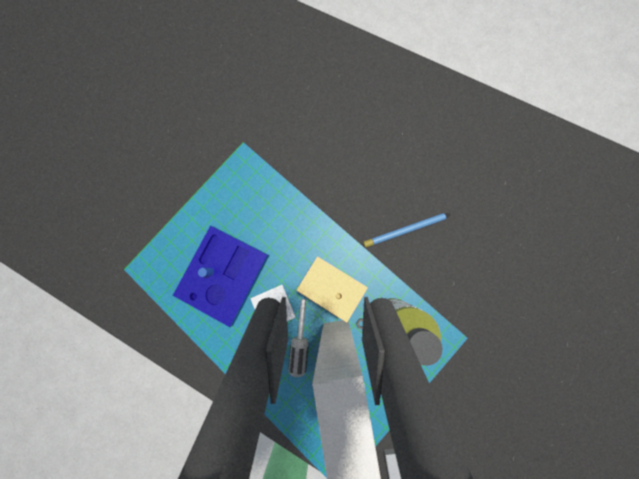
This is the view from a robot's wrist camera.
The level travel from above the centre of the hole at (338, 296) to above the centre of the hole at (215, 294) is 172 millimeters.
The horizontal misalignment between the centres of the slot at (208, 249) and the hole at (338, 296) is 194 millimeters.
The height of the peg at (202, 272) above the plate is 21 millimeters.
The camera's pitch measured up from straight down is 7 deg.
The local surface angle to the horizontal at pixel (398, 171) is 0 deg.
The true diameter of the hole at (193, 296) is 11 millimeters.
